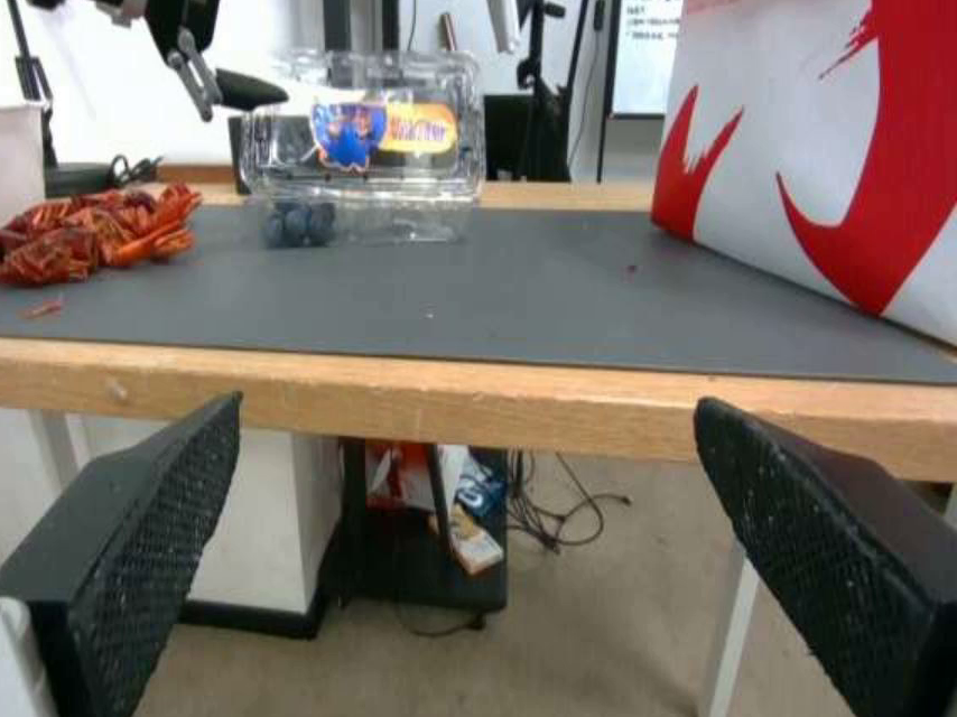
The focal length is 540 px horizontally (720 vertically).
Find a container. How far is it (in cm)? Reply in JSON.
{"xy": [372, 154], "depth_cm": 47.1}
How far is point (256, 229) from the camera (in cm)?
54.4
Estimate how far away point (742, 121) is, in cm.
38.6
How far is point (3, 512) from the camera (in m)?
1.26
